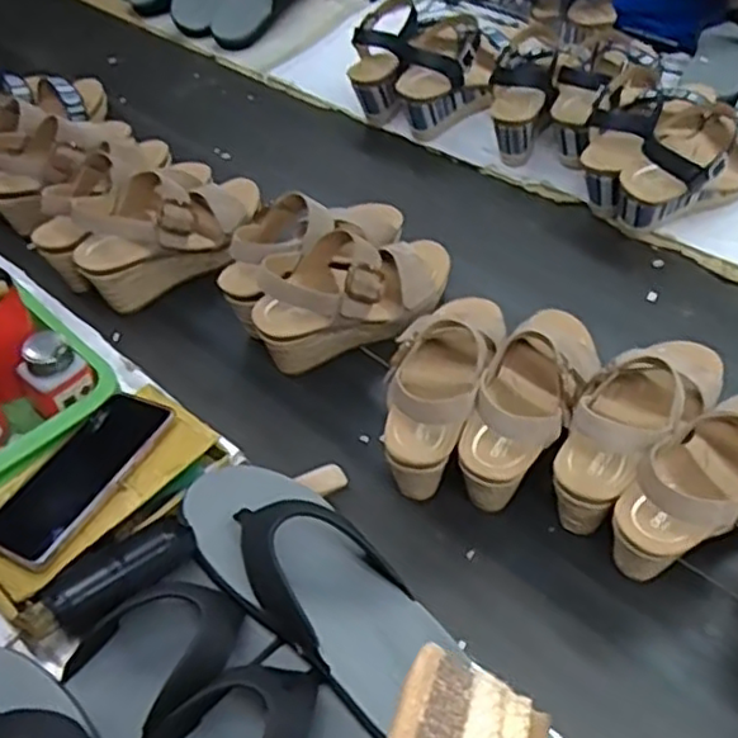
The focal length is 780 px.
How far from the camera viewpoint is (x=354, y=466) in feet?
2.363

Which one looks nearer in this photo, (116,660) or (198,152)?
(116,660)

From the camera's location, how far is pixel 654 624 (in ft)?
2.040

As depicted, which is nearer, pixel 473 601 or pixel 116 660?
pixel 116 660

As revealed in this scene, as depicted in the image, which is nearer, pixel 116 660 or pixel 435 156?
pixel 116 660

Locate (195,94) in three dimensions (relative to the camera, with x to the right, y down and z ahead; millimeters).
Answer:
(-264, -419, 1191)

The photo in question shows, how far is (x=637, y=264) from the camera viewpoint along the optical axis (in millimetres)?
888

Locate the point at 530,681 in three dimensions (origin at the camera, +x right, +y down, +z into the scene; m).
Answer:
(0.123, 0.237, 0.592)

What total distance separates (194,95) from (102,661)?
0.891 m

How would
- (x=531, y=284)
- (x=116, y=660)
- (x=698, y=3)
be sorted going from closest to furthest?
(x=116, y=660) → (x=531, y=284) → (x=698, y=3)

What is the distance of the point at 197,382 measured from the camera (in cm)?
78.1

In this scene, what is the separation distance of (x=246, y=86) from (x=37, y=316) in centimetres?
63.4

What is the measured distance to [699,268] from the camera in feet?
2.916

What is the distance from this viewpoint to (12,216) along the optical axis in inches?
37.76

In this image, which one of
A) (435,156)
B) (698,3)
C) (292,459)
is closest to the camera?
(292,459)

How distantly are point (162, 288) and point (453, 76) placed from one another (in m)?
0.464

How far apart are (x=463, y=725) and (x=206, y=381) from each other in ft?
2.130

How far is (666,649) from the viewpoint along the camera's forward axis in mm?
607

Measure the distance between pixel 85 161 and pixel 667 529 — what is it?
0.731m

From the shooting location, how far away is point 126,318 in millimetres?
873

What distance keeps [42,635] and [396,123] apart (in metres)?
0.793

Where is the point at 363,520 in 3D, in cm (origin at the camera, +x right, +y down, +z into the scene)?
(-0.5, 13.0, 67.1)

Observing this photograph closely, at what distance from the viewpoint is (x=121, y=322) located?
34.39 inches
